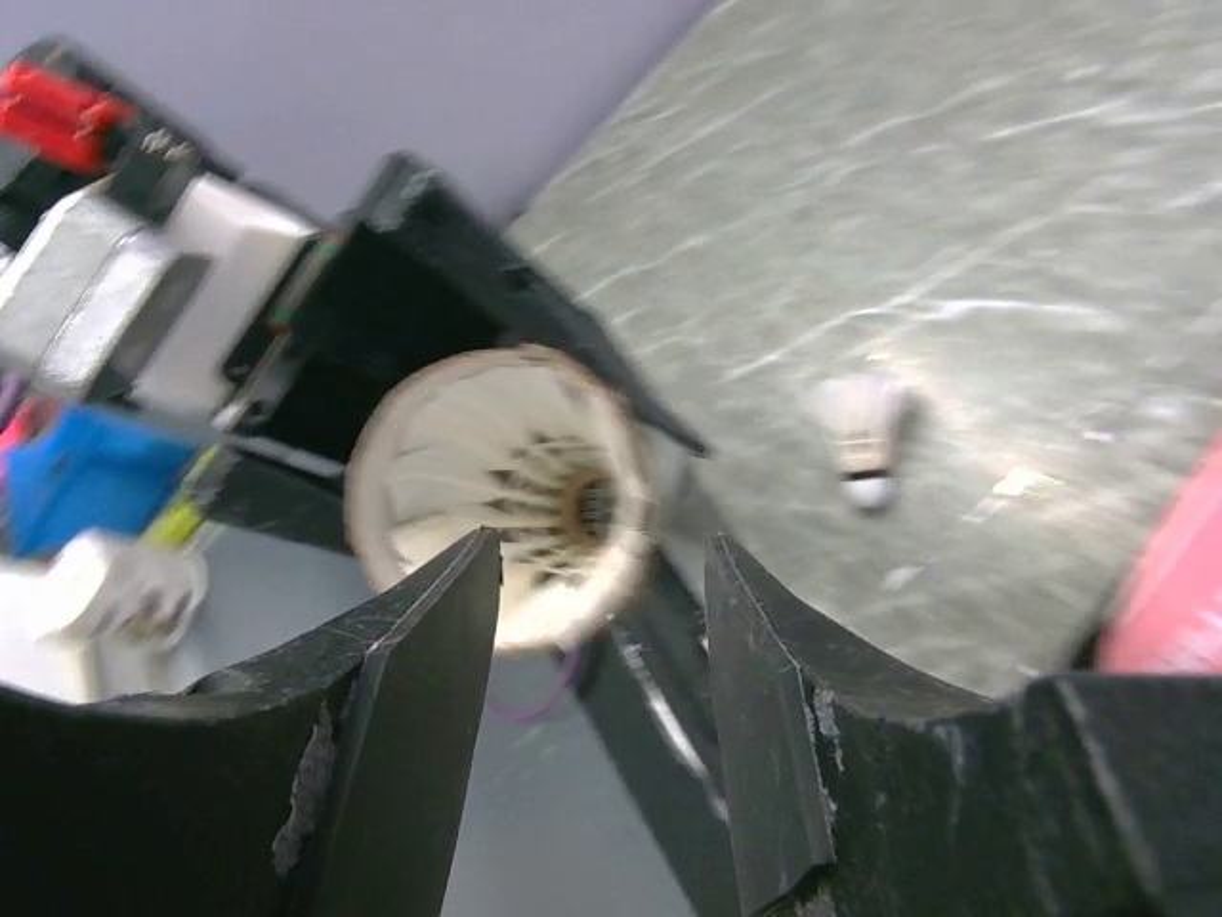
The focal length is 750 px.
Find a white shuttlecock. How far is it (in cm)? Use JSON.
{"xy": [506, 440], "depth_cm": 17.6}
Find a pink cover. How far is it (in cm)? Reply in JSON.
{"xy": [1169, 625], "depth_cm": 36.3}
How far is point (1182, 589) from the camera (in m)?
0.37
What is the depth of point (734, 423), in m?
0.56
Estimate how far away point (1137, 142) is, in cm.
47.1
